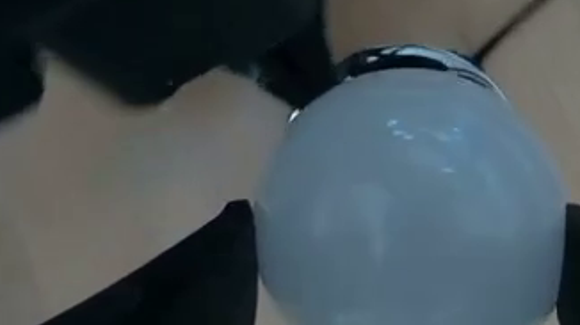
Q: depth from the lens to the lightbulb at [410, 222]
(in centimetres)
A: The depth is 9.6 cm.
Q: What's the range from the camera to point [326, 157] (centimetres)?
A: Looks like 10.0 cm.
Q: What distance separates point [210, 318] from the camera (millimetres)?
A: Somewhere near 80 mm.
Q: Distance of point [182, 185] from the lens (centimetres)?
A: About 25.4 cm from the camera.
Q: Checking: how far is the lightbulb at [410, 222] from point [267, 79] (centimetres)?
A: About 10.9 cm apart.
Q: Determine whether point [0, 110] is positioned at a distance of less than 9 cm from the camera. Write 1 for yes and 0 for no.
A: 0
